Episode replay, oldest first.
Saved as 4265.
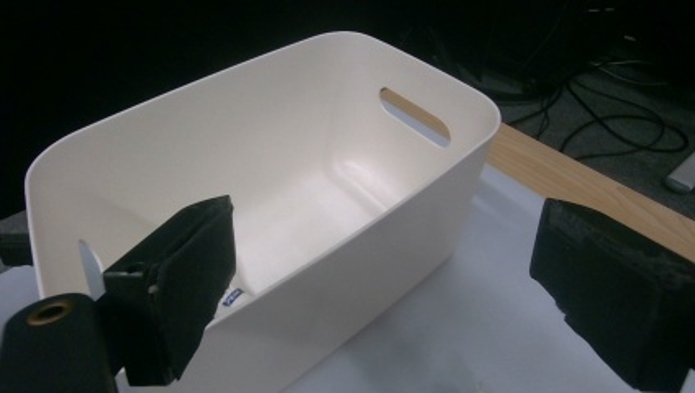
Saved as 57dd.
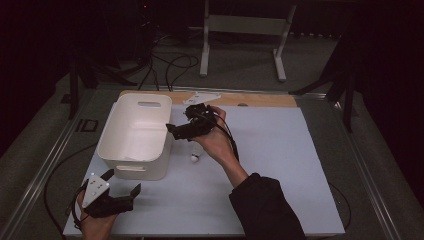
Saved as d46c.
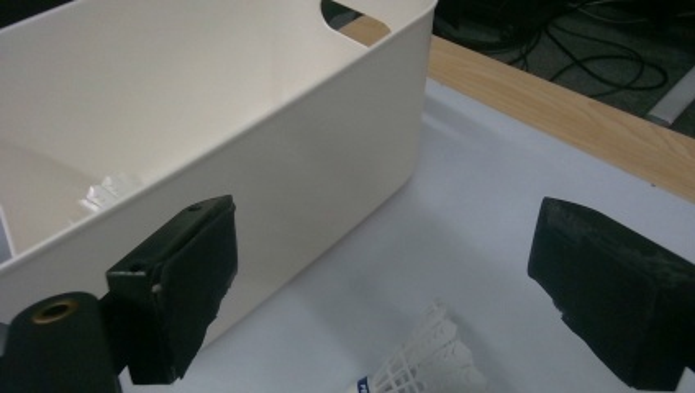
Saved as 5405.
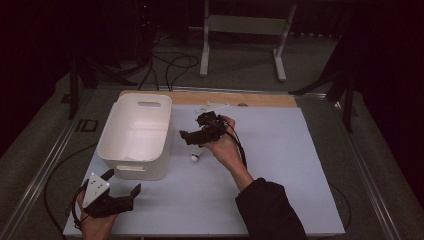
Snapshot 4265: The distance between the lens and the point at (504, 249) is 32 cm.
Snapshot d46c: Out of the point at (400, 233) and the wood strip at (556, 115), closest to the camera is the point at (400, 233).
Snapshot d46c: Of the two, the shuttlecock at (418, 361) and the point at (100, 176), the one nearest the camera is the shuttlecock at (418, 361).
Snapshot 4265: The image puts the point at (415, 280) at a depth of 28 cm.
